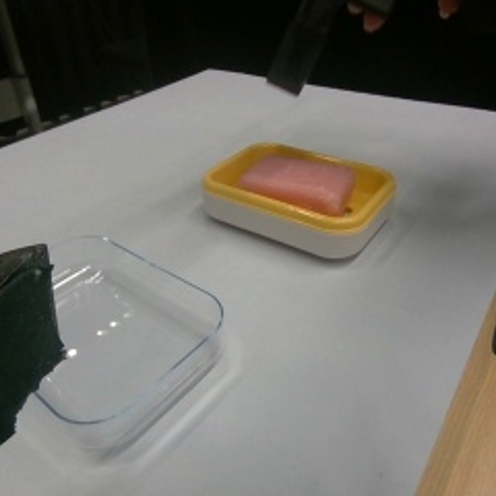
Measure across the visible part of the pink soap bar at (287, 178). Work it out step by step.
Real span ≈ 7.8 cm
Endpoints: (248, 168), (350, 194)
Span in the image = √((350 - 248)² + (194 - 168)²) = 105 px
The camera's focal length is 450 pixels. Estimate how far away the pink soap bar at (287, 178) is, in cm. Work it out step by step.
Distance from the camera = focal length × real span / span in the image = 450 × 7.8 / 105 = 33.4 cm
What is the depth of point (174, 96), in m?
0.644
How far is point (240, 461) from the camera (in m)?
0.195
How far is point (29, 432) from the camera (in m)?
0.210
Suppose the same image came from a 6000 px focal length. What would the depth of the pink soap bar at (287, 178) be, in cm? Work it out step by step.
Distance from the camera = focal length × real span / span in the image = 6000 × 7.8 / 105 = 445.7 cm
